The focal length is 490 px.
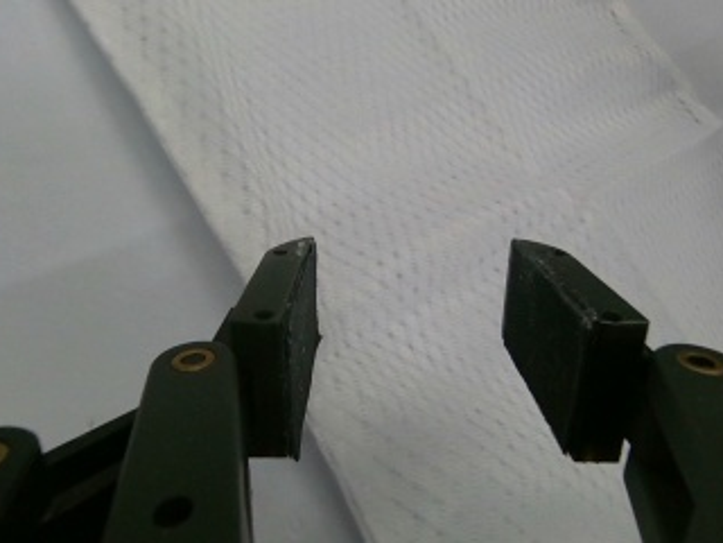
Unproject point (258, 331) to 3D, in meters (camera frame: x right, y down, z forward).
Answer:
(-0.016, 0.009, 0.077)

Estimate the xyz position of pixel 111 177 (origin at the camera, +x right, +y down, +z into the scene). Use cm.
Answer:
(-7.7, -2.9, 15.1)

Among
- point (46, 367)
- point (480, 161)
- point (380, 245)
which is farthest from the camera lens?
point (480, 161)

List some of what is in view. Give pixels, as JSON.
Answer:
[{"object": "mesh", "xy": [450, 145]}]

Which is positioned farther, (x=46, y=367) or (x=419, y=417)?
(x=419, y=417)

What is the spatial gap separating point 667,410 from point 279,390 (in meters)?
0.056

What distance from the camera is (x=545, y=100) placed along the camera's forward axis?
0.235 meters

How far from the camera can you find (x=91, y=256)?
0.140m

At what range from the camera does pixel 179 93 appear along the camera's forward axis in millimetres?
169

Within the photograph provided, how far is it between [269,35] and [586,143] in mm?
153

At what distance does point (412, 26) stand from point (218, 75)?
97 mm

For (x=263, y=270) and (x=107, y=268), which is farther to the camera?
(x=107, y=268)

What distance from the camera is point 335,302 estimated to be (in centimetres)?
15.9

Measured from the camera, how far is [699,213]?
24.3cm

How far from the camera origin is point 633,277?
0.209 metres

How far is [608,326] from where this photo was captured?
74 mm

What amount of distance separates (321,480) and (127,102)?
13.4 cm

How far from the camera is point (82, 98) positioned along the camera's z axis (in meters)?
0.157
